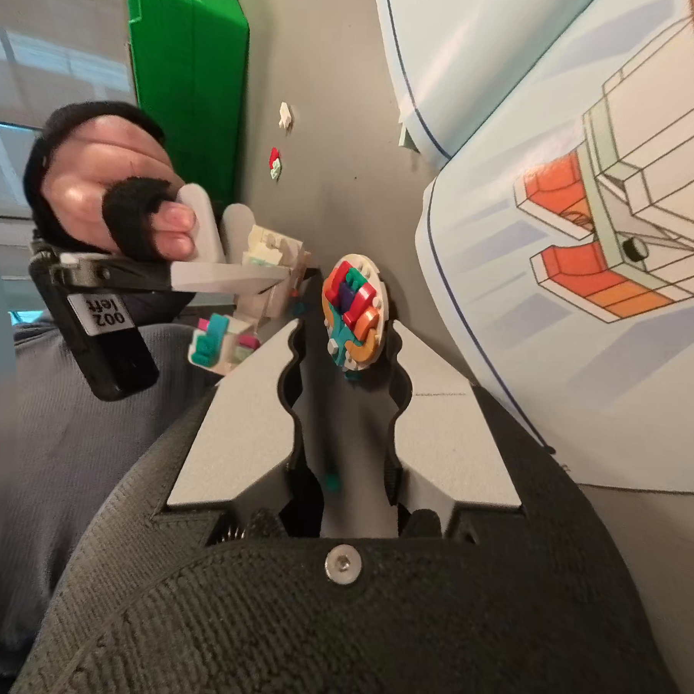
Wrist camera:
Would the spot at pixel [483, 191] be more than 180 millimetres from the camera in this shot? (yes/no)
No.
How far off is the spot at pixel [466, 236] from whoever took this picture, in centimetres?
8.4 centimetres.
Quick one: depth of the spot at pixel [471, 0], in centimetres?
9.3 centimetres.
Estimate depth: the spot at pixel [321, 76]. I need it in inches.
7.7 inches.
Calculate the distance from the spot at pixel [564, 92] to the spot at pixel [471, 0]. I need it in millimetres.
60 millimetres.
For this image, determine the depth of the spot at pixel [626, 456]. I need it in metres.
0.075 metres.
